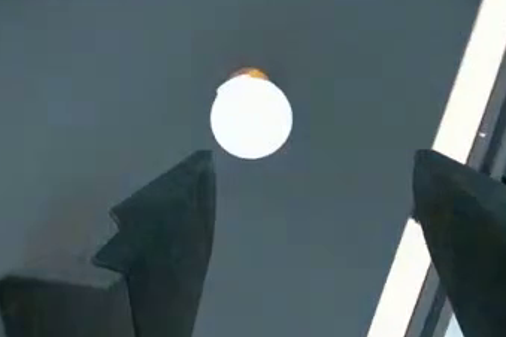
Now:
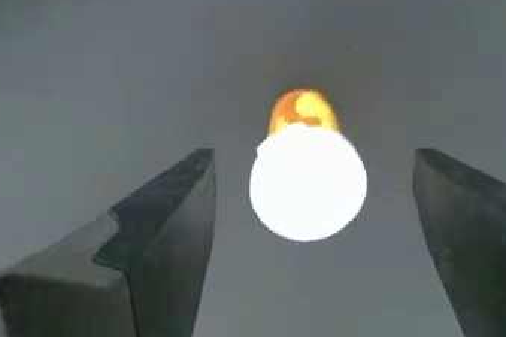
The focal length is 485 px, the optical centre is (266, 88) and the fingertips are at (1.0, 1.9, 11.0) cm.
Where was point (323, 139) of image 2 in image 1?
[262, 88]
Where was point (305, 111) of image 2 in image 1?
[249, 76]
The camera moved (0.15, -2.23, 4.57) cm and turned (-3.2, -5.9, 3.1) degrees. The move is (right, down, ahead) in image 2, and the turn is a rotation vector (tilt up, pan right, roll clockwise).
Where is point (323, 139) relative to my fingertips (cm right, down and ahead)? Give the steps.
Same point in image 1: (262, 88)
Lens distortion: small
Without the rotation = (262, 88) rotated by (3.2, 5.9, -3.1) degrees = (311, 60)
Shift in y = 60 - 139 = -79 px
Pixels from centre = 60 - 88 = -28 px
Depth = (focal length × move down - pixels from centre × move ahead) / shift = (485 × (-2.23) - (-28) × 4.57) / (-79) = (-1081.55 - (-127.96)) / (-79) = -953.59 / (-79) = 12.1 cm
Right of the camera = (x - centre x) × depth / focal length = (323 - 266) × 12.1 / 485 = 1.4 cm
Down from the camera = (y - centre y) × depth / focal length = (139 - 88) × 12.1 / 485 = 1.3 cm
From the fingertips = (right, down, depth) - fingertips = (1.4, 1.3, 12.1) - (1.0, 1.9, 11.0) = (0.4, -0.6, 1.1) cm
Would closing now pinch that exact spot? maybe
